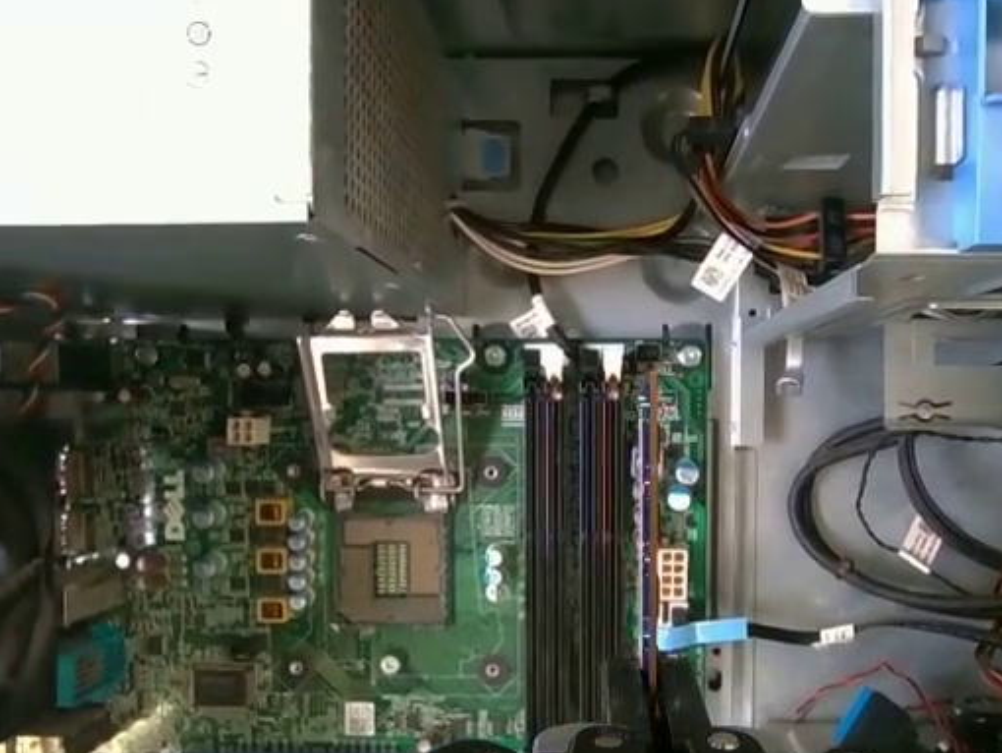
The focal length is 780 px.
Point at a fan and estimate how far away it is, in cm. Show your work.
Location: (12, 602)
Edges: (12, 429), (12, 734)
Apparent size = 734 - 429 = 305 px
True size ~ 9.1 cm
Depth = focal length * true size / apparent size = 780 * 9.1 / 305 = 23.3 cm
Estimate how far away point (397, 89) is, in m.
0.205
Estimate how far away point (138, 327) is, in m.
0.294
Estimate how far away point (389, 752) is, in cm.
29.6
